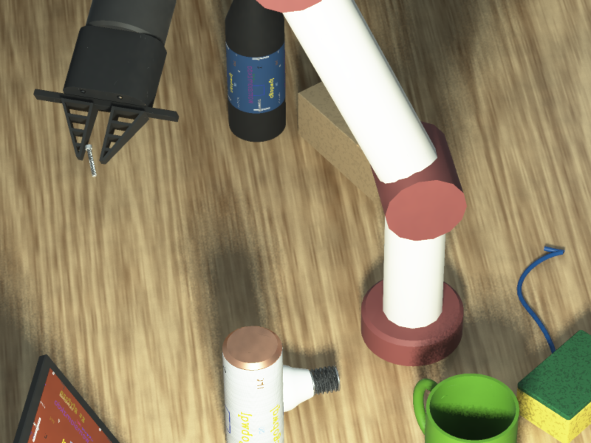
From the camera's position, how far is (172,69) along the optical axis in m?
2.660

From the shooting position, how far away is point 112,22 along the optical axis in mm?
2157

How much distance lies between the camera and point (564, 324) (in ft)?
7.817

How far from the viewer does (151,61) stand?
215.8 cm

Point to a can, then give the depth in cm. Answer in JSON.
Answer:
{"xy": [253, 386], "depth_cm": 218.3}

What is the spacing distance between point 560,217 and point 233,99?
14.01 inches

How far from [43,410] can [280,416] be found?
25.2 cm

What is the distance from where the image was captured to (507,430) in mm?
2142

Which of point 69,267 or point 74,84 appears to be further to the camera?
point 69,267

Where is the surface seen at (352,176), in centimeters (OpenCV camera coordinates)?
(5.8, -4.5, 252.3)

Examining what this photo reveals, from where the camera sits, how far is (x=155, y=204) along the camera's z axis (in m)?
2.509

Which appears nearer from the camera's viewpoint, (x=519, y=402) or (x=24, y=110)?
(x=519, y=402)

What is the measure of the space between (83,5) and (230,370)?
69.4cm

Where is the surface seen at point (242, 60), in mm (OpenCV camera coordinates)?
(-53, -163, 2500)

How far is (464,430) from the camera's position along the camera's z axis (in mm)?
2239

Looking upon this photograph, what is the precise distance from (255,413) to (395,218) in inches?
8.45

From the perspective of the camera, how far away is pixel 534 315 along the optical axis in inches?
93.90

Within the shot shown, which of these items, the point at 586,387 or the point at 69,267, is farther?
the point at 69,267
